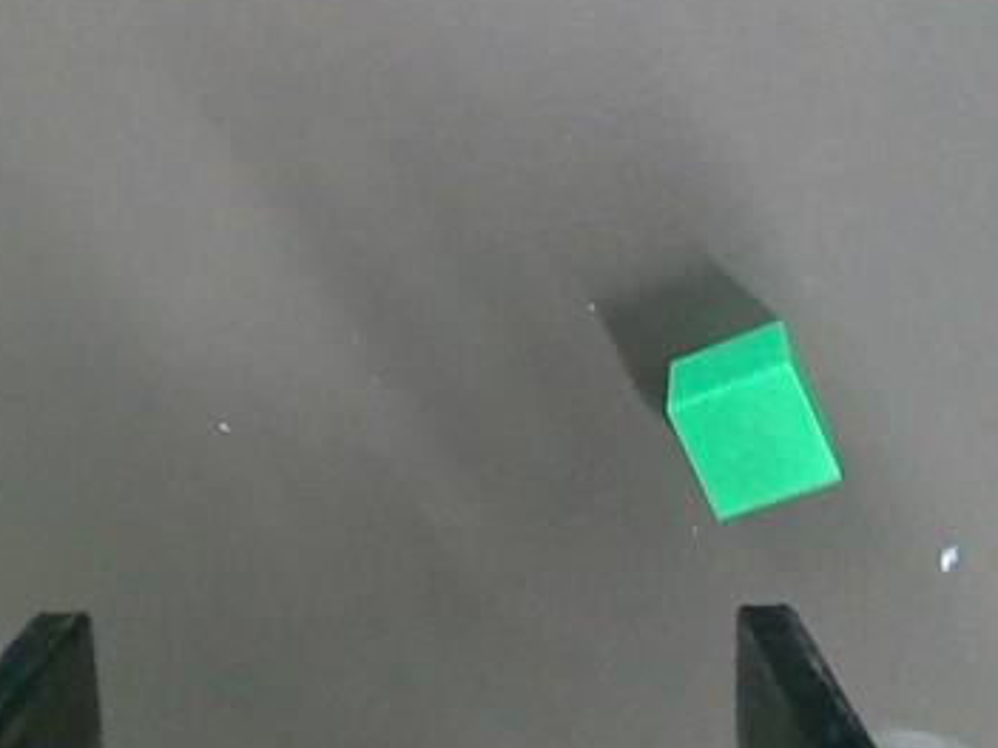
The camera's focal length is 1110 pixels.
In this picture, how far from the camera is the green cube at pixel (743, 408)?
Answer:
28.5cm
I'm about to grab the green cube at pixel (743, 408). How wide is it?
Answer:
3.5cm
